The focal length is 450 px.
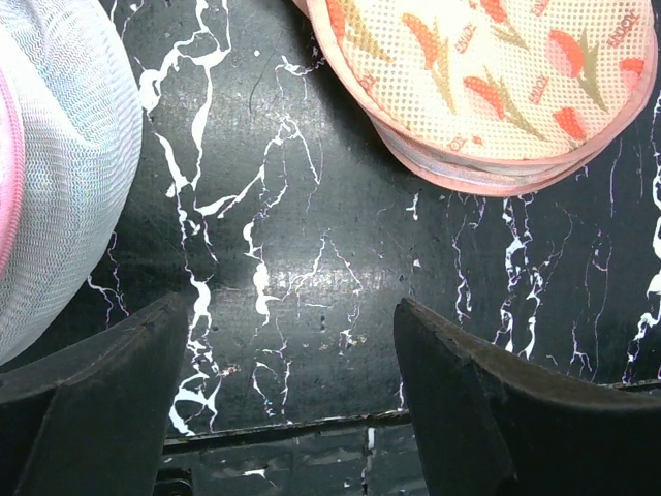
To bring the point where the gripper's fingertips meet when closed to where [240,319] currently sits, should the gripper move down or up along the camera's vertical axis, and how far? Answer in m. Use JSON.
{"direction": "down", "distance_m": 0.021}

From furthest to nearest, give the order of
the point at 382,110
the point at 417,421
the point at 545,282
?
the point at 545,282 → the point at 382,110 → the point at 417,421

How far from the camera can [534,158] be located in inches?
9.51

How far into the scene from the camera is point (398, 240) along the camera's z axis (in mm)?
272

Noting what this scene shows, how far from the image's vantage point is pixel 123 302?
221 millimetres

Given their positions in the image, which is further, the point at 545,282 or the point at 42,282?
the point at 545,282

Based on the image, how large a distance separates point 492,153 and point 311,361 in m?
0.151

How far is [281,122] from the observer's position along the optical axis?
0.237 metres

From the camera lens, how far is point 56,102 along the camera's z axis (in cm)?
12.7

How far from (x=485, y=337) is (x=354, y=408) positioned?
0.101 m

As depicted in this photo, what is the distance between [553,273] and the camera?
31.9 cm

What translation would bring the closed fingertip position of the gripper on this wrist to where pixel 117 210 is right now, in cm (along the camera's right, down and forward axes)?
(-6.5, -3.3, 1.1)

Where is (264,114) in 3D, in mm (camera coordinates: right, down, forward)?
(-35, -70, 234)

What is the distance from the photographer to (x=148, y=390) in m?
0.108

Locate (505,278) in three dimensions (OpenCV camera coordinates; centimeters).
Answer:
(11.6, 2.0, 30.5)

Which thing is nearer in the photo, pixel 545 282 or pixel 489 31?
pixel 489 31

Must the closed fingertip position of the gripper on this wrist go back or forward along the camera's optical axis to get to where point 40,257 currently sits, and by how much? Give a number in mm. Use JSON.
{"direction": "back", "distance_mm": 19}

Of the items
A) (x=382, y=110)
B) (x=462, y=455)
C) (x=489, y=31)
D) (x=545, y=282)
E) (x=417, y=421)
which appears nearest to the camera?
(x=462, y=455)

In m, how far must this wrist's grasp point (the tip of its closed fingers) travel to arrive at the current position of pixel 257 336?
0.109

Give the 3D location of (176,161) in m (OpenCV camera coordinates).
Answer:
(-0.078, -0.044, 0.221)

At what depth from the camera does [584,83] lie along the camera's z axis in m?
0.263

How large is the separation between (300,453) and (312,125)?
0.195 m

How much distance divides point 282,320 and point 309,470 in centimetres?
10.2

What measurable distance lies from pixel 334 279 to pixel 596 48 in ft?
0.655

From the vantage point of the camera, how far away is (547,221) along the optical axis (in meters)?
0.311

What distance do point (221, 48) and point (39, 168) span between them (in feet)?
0.419

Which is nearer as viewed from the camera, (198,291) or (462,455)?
(462,455)
